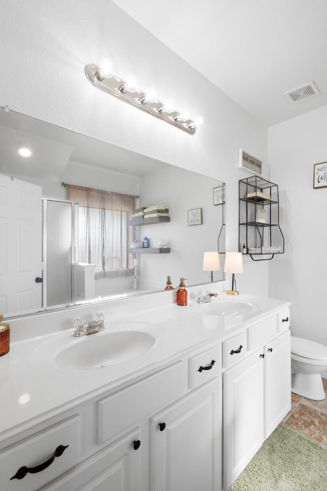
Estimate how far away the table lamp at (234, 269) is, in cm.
194.4
